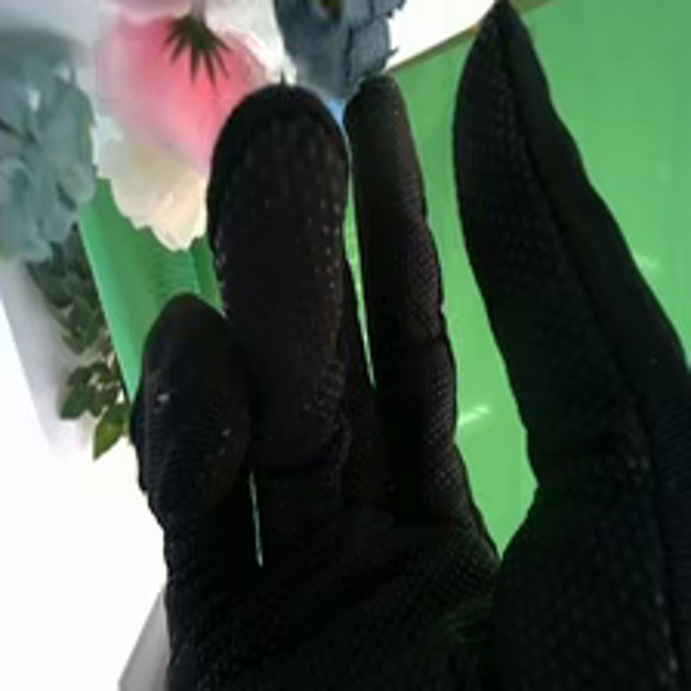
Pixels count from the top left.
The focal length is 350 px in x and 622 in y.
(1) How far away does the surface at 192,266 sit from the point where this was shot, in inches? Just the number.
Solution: 35.5
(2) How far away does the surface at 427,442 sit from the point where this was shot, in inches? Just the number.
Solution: 4.2
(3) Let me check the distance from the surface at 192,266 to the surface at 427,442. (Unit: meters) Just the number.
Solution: 0.914
